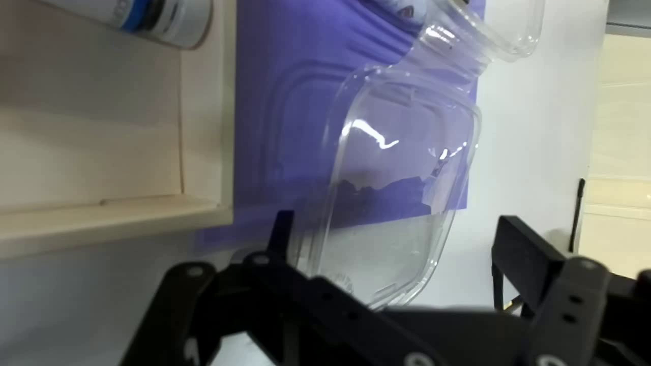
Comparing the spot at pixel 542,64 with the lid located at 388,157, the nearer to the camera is the lid located at 388,157.
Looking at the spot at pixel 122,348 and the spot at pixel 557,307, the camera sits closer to the spot at pixel 557,307.
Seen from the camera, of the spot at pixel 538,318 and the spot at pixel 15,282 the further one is the spot at pixel 15,282.
